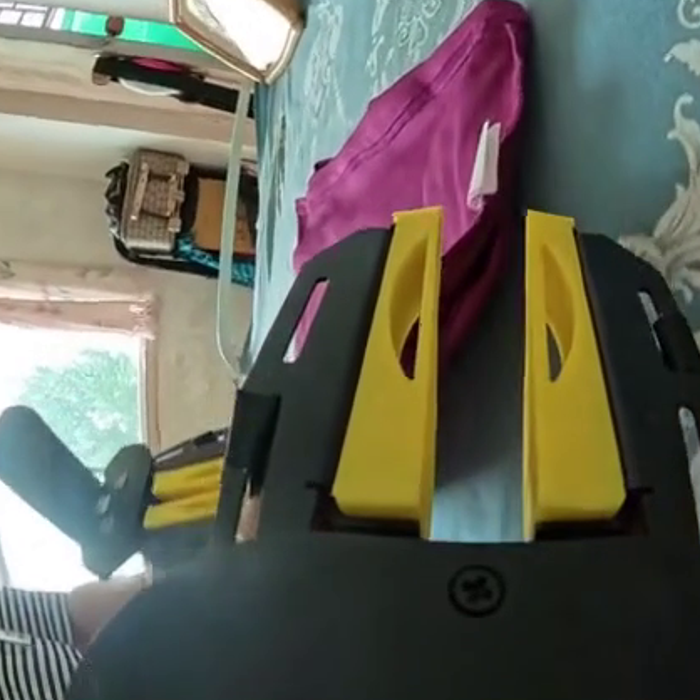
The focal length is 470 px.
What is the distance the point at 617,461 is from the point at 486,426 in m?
0.226

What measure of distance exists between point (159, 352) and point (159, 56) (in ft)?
8.232

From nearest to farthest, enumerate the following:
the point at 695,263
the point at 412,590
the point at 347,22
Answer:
the point at 412,590 < the point at 695,263 < the point at 347,22

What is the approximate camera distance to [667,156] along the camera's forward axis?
5.67 inches

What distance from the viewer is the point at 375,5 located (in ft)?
1.625

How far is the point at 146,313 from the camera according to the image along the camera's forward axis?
3365 millimetres

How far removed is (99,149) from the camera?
257.6cm

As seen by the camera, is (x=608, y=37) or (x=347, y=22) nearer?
(x=608, y=37)

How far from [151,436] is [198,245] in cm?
163.2

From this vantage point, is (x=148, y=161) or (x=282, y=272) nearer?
(x=282, y=272)

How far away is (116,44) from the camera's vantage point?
4.170 ft

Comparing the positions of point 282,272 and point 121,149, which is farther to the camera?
point 121,149

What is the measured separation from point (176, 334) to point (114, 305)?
1.637ft

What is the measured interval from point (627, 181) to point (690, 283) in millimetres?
56

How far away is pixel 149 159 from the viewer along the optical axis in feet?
8.253

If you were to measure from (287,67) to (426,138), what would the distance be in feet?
3.280

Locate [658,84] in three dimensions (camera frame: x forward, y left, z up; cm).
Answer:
(14.1, -12.5, 10.6)

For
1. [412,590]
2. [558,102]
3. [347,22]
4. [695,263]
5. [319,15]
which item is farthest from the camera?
[319,15]

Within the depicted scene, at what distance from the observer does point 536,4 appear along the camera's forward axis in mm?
211

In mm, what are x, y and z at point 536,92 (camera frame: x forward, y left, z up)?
(218, -100, 142)

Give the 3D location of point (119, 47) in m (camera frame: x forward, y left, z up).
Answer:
(1.280, 0.830, 0.907)

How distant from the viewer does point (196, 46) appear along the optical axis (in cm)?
131.3

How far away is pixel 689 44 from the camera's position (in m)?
0.122
